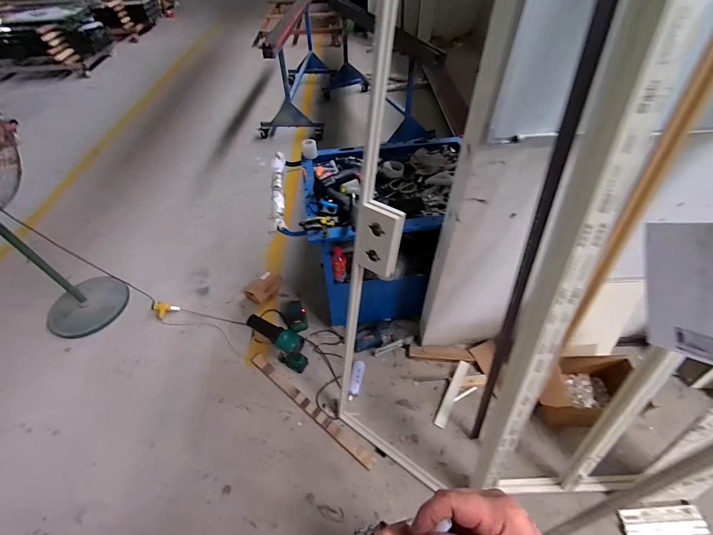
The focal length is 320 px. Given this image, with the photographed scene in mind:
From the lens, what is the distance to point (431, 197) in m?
1.280

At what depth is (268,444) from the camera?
141.9cm

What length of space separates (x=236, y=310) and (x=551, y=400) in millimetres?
1638

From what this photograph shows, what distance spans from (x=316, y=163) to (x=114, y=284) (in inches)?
58.07

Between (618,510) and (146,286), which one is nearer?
(618,510)

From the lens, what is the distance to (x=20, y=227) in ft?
4.981

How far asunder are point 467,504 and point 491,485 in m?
1.017

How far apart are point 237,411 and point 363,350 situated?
65.8 cm

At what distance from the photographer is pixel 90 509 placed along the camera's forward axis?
1307mm

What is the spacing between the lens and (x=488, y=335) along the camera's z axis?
1.400m

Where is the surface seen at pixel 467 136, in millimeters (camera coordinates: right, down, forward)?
(306, -359, 889)

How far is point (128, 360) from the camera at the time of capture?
5.739 feet

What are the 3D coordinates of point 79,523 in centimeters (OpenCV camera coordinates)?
(-109.8, 101.4, 128.2)

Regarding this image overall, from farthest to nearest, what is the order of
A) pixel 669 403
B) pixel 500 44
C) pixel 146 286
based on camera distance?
pixel 146 286 → pixel 669 403 → pixel 500 44

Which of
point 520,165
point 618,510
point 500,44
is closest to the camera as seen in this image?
point 500,44

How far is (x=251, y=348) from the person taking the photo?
1.717m

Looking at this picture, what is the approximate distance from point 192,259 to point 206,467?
1.188m

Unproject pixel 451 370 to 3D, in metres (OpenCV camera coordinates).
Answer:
(0.461, 0.503, 1.574)

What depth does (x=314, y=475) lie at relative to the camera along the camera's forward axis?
4.366ft

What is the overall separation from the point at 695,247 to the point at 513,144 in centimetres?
42.7

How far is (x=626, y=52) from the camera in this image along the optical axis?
443 millimetres

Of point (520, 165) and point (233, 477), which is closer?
point (520, 165)
